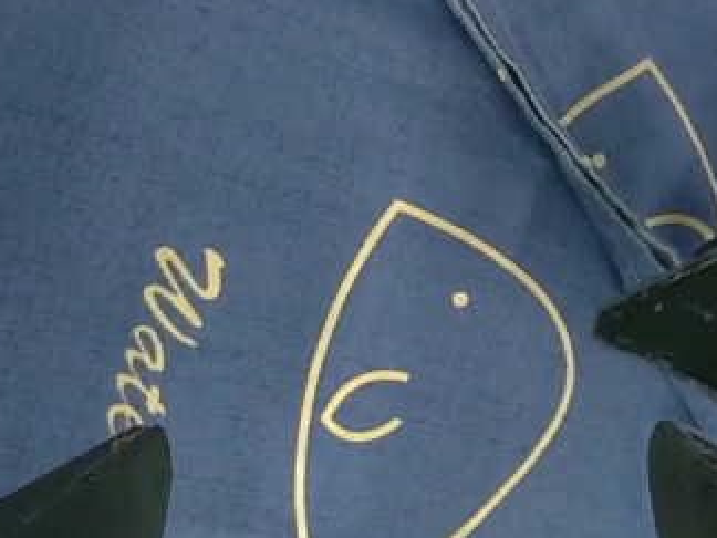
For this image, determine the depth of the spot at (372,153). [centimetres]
33.6 cm, roughly.

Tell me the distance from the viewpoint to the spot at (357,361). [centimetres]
The depth is 33.6 cm.

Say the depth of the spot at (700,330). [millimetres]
Looks like 260 mm.

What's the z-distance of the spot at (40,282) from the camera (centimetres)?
Roughly 29.5 cm.

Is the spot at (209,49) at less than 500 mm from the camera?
yep

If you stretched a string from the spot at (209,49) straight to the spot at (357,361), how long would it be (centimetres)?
Roughly 12.7 cm in a straight line.

